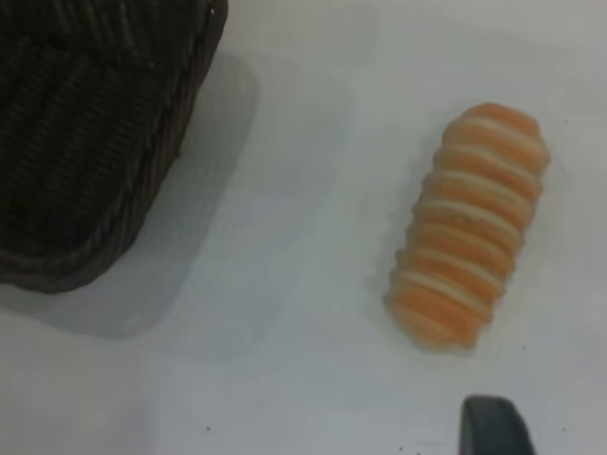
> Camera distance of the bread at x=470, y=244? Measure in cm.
40.8 cm
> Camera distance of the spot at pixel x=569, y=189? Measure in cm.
45.9 cm
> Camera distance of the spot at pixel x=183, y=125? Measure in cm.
44.9 cm
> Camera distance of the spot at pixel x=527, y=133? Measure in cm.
43.8 cm
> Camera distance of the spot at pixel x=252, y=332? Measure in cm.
44.5 cm
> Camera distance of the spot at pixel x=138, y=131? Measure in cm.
49.1 cm
